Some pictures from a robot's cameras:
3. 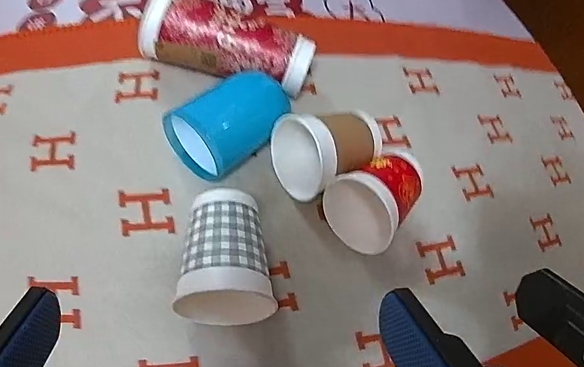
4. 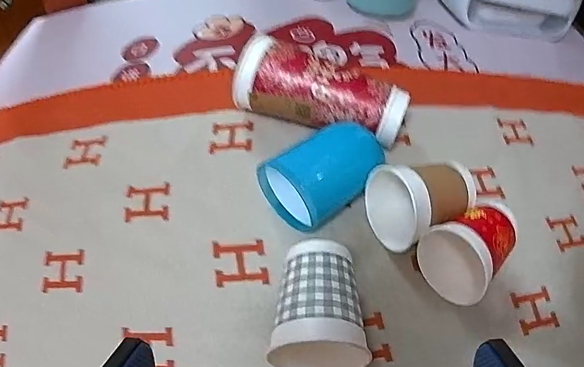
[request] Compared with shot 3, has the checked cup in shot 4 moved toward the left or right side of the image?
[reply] Right.
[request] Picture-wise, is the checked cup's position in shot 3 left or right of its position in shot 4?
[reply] Left.
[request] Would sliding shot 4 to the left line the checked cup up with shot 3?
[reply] Yes.
